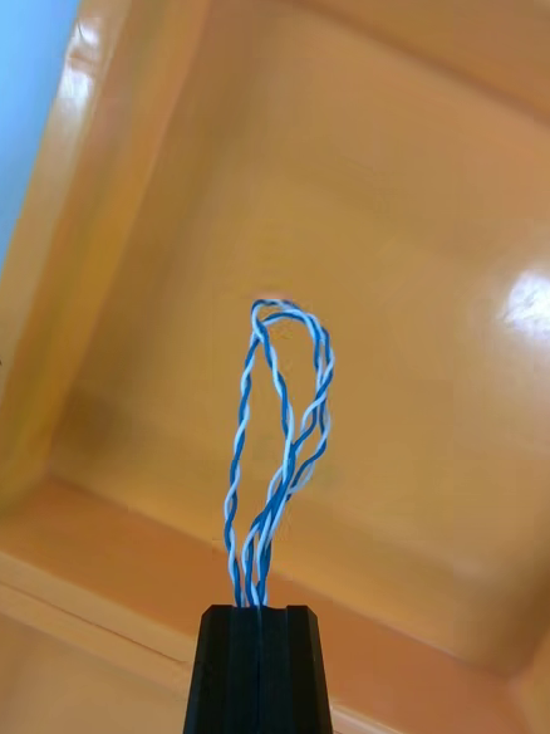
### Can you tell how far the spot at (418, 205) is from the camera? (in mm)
238 millimeters

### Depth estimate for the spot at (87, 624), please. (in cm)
22.3 centimeters

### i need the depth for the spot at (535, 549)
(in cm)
27.1 centimeters

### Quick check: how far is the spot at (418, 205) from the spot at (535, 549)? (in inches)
7.7 inches

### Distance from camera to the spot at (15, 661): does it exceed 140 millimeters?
yes

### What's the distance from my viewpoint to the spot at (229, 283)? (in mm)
251 millimeters

